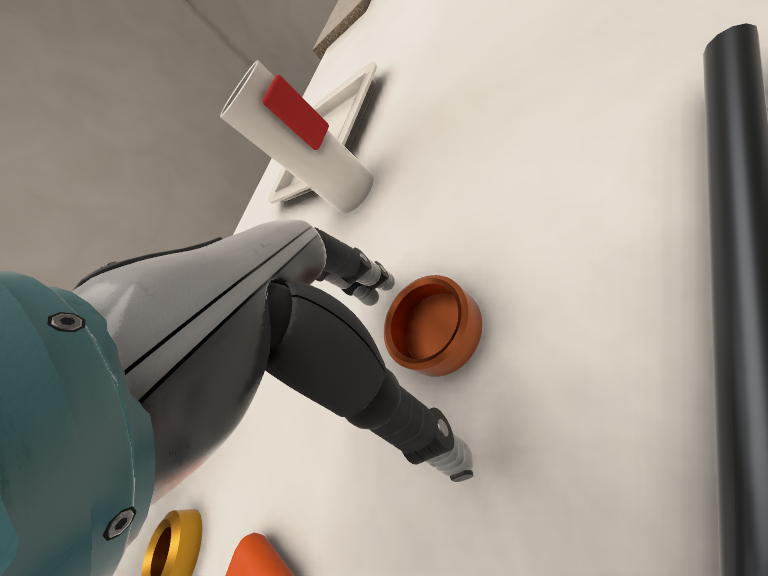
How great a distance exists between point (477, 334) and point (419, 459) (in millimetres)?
76

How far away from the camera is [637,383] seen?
4.74 inches

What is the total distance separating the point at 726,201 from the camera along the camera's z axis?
10.5cm

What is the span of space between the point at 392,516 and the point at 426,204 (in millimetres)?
216

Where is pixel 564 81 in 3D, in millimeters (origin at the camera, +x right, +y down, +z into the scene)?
(127, -145, 211)

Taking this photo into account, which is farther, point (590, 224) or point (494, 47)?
point (494, 47)

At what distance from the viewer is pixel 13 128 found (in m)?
2.044

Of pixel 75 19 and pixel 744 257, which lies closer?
pixel 744 257

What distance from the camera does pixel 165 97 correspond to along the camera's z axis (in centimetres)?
265.2

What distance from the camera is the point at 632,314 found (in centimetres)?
13.1

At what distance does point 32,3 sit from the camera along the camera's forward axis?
2.102m

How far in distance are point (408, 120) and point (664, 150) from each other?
245mm

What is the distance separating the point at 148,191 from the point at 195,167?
1.530 feet

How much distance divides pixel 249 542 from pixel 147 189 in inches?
126.83

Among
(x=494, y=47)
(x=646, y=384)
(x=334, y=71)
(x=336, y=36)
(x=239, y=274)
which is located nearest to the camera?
(x=239, y=274)

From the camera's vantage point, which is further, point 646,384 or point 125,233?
point 125,233

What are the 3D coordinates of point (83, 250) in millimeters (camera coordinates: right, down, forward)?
(-2297, -287, 2288)

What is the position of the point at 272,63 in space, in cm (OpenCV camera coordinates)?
(-115.4, -232.4, 309.9)

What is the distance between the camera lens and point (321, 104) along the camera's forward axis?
0.504m

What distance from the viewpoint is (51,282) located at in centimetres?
217.1

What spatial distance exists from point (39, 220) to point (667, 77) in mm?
3284

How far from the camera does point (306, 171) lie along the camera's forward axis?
0.287 metres

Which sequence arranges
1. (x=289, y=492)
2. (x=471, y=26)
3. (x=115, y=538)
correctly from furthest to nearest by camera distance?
(x=471, y=26) > (x=289, y=492) > (x=115, y=538)
